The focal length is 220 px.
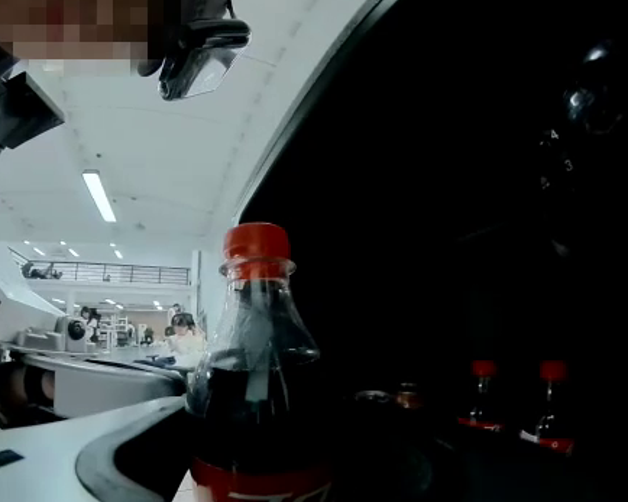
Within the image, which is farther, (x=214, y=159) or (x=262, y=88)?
(x=214, y=159)

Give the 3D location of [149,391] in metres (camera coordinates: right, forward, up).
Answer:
(-0.083, 0.077, -0.072)

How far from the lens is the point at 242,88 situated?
1.681m

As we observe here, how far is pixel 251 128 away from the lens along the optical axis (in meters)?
2.040

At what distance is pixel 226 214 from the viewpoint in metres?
3.000

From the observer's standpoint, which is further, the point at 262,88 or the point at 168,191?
the point at 168,191

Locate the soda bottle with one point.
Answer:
(259, 427)

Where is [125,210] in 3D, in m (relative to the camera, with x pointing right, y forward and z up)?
(-2.868, 2.641, 0.761)

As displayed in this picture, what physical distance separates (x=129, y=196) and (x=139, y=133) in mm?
1183

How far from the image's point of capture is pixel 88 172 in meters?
1.518

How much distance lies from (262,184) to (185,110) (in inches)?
88.93

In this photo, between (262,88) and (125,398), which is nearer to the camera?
(125,398)

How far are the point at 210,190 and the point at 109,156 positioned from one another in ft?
4.521

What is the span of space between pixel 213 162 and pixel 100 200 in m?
1.502

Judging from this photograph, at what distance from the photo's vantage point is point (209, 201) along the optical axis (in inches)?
120.78

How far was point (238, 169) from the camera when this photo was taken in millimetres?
2425

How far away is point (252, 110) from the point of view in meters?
1.913

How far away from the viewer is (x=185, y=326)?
2.275 metres
